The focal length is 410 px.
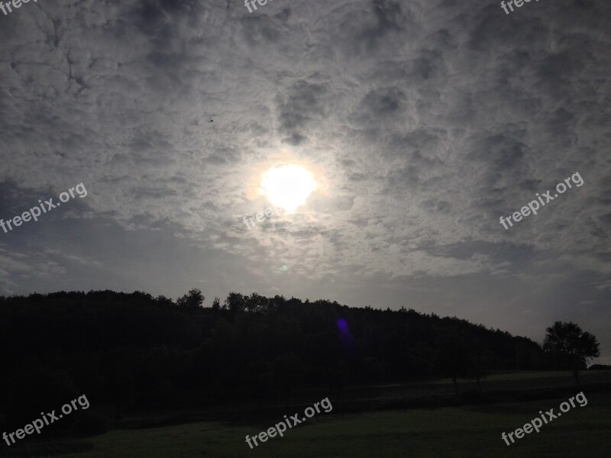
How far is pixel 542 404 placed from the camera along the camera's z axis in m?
60.2

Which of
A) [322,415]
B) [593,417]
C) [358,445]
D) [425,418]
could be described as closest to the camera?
[358,445]

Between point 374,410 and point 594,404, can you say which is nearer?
point 594,404

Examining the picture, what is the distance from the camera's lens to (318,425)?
54469 mm

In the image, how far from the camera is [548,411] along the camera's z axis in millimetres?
51312

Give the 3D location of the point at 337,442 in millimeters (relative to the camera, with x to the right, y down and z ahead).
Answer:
(3023, 19883, 38031)

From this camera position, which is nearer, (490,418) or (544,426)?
(544,426)

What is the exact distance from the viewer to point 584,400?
59.5m

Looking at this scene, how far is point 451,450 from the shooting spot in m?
30.1

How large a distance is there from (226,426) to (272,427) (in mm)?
13414

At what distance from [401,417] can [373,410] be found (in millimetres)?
15499

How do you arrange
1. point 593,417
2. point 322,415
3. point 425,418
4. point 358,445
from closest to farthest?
point 358,445
point 593,417
point 425,418
point 322,415

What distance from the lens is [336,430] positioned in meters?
46.5

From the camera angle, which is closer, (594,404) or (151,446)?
(151,446)

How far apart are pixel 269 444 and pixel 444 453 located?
57.4ft

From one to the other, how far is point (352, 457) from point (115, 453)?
25003mm

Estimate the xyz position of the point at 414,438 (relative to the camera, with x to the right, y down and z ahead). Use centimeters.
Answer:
(985, 1897, 3694)

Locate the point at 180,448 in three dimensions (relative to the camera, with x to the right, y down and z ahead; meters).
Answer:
(-12.17, 21.39, 39.78)

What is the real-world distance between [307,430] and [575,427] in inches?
1114

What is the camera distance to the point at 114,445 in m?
47.9

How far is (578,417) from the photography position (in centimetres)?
4275

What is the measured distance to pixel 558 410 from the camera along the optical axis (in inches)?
2061

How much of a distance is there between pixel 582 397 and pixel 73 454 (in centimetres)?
6885
